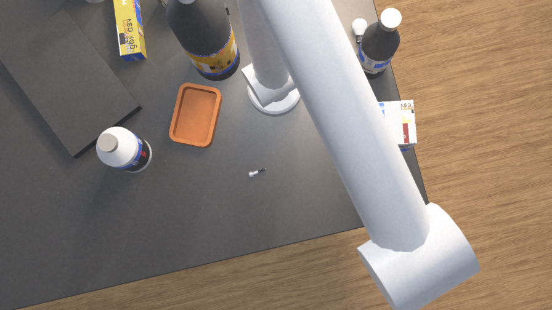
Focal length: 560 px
The distance between the camera and point x=21, y=39 comes out to 41.4 inches.
The z-distance from the camera to the bulb at x=359, y=29 is 40.5 inches.
Between the tray at x=195, y=115 and the box at x=69, y=83, the distance is 9.4 inches.
The z-distance from the camera to the bottle at x=123, y=150 is 36.1 inches.
The distance from the camera to the tray at x=195, y=115 is 41.1 inches.
